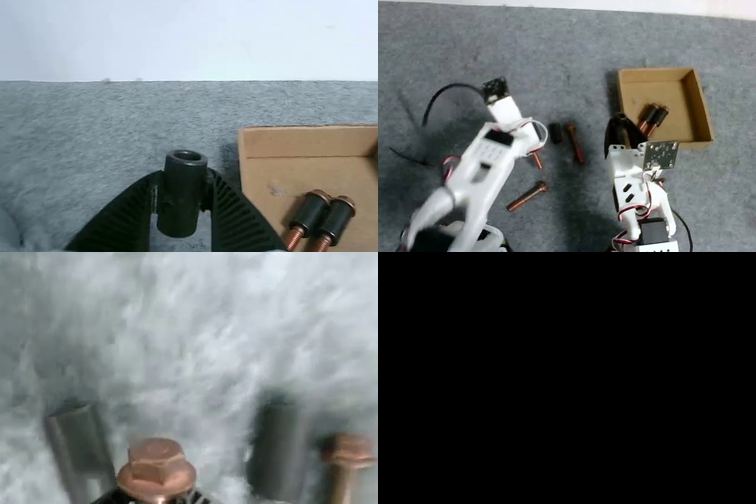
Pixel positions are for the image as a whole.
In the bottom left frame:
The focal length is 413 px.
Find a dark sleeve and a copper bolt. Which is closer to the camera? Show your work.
Dark sleeve: pixel (79, 448), depth ≈ 13.4 cm
Copper bolt: pixel (157, 469), depth ≈ 11.3 cm
Compare the depths: 11.3 < 13.4
Closer: copper bolt
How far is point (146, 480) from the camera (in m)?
0.116
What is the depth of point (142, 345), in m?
0.146
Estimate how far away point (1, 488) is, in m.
0.142
